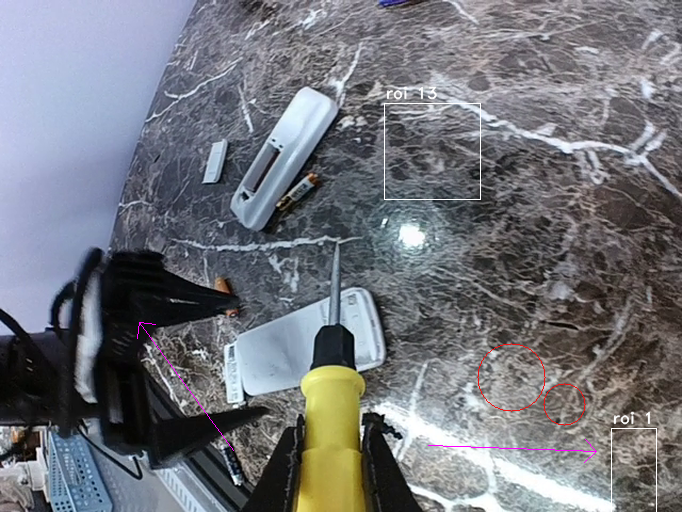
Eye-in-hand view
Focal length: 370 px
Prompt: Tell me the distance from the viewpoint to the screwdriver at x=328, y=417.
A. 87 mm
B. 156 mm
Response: A

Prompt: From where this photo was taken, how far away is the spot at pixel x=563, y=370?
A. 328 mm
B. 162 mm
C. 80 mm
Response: B

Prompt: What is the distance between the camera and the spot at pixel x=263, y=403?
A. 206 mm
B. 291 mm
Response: B

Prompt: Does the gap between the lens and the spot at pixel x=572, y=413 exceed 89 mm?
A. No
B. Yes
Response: B

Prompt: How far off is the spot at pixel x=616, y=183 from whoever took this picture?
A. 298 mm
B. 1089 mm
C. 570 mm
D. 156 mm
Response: D

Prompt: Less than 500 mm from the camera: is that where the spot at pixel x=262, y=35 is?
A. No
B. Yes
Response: B

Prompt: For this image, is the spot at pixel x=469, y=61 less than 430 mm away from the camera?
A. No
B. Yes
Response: B

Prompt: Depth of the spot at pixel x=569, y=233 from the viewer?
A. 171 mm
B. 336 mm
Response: A

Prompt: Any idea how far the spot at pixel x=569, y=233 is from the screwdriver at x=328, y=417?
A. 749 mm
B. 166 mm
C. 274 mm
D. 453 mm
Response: B

